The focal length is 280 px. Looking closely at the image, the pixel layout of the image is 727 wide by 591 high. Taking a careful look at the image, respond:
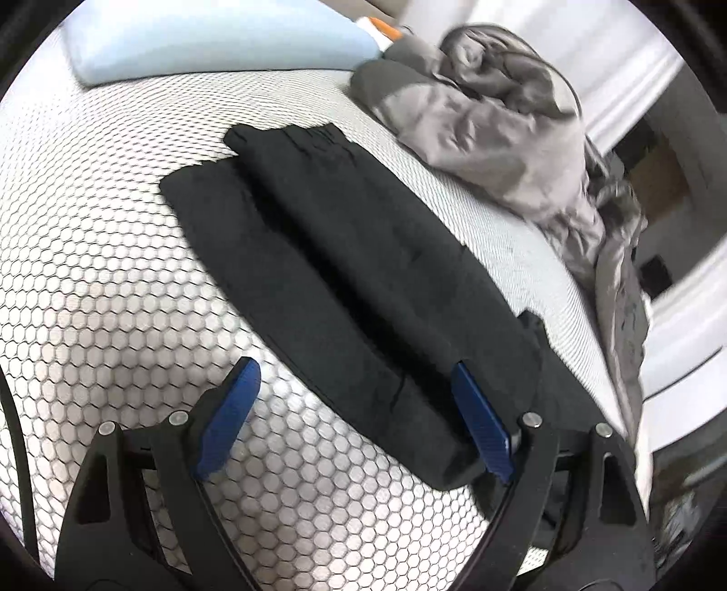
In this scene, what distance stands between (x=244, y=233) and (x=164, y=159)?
0.100 meters

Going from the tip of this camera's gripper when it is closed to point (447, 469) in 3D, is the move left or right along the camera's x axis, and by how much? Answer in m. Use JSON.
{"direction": "right", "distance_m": 0.054}

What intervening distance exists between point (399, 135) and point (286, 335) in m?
0.377

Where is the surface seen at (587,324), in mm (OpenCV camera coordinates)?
(612, 110, 543)

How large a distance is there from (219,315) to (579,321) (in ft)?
2.299

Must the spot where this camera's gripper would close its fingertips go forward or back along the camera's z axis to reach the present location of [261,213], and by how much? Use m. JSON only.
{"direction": "forward", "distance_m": 0.027}

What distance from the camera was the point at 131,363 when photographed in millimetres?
86

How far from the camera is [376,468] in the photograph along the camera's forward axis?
0.122m

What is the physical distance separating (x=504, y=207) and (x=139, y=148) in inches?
24.88

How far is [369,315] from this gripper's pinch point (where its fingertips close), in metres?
0.029

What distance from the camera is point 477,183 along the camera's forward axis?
0.407 m

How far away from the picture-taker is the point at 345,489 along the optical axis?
108 millimetres

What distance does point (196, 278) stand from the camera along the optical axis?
0.126 meters

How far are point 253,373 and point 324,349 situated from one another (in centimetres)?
4.7

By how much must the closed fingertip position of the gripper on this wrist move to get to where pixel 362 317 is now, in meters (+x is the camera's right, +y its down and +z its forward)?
(0.003, -0.015, 0.026)

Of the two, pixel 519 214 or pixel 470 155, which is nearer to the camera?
pixel 470 155

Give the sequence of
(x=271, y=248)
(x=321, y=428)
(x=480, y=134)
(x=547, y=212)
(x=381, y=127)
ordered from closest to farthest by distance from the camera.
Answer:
(x=321, y=428), (x=271, y=248), (x=480, y=134), (x=381, y=127), (x=547, y=212)

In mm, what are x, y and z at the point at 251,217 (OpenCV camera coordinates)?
(-63, -39, 153)

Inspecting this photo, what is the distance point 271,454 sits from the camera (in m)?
0.101

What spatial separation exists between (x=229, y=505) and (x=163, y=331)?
3.27 inches

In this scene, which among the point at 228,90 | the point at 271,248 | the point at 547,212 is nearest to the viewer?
the point at 271,248

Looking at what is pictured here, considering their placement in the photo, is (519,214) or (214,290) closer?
(214,290)

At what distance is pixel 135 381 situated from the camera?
0.084m

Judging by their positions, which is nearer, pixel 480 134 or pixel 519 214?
pixel 480 134

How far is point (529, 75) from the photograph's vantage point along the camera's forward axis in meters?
0.309

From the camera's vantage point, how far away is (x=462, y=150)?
36.2 centimetres

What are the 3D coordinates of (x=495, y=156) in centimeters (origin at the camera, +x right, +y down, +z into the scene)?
(19.9, -18.4, 33.6)
